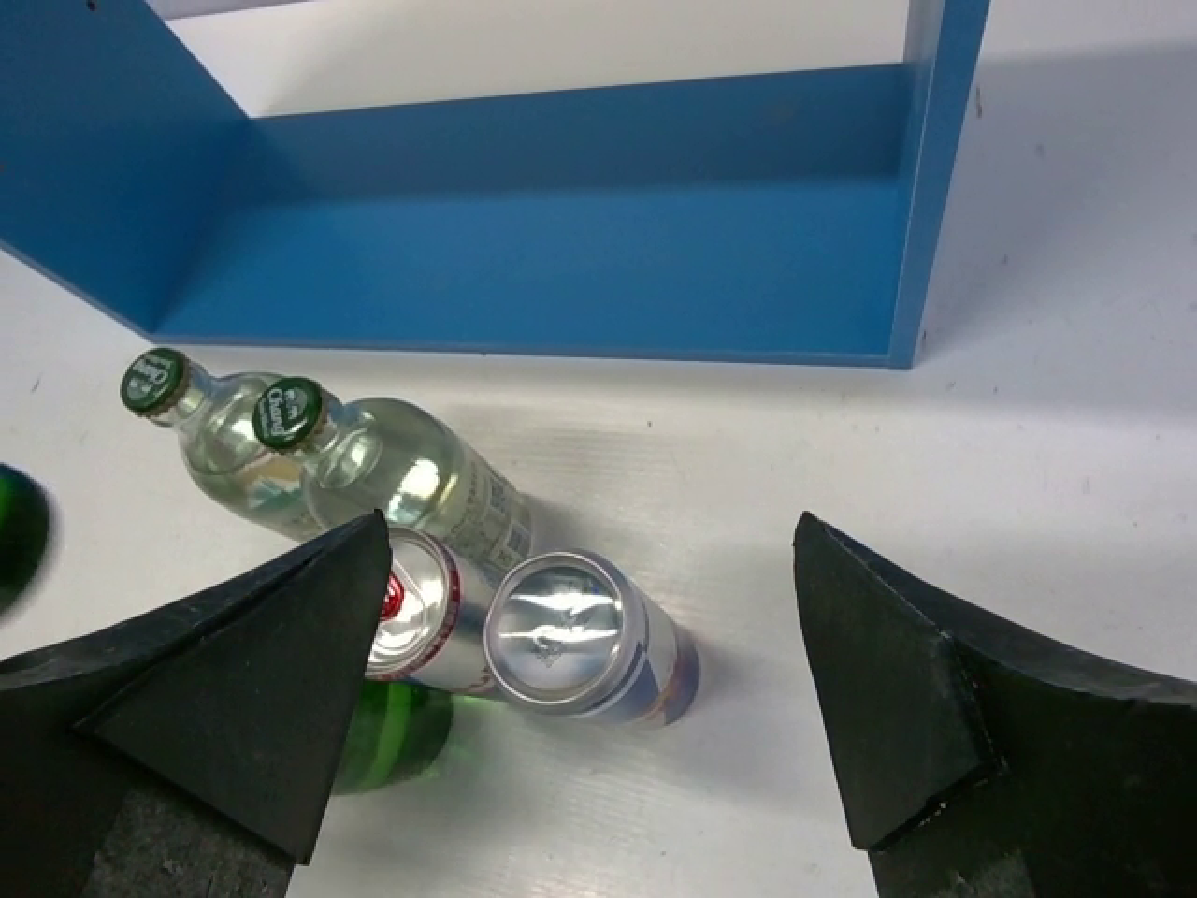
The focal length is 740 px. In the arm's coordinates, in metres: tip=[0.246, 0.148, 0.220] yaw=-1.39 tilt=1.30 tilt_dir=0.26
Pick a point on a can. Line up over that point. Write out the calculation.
Can: at (580, 646)
Spot straight below the gripper: (738, 668)
Gap right in the picture ≈ -0.028 m
Gap up in the picture ≈ -0.009 m (as if seen from straight overhead; perspective puts the point's pixel above the landing spot)
Picture right, in the arm's axes = (cos(yaw), sin(yaw)) = (cos(-1.39), sin(-1.39)) = (0.180, -0.984)
Picture up, in the arm's axes = (-sin(yaw), cos(yaw)) = (0.984, 0.180)
Move = gap right * picture right + gap up * picture up = -0.028 * (0.180, -0.984) + (-0.009) * (0.984, 0.180) = (-0.014, 0.026) m
Goal = tip + move = (0.246, 0.148) + (-0.014, 0.026) = (0.232, 0.174) m
Length of the move = sqrt((-0.014)^2 + 0.026^2) = 0.030 m
Lined up already (within 0.02 m)? 0.030 >= 0.02, so no
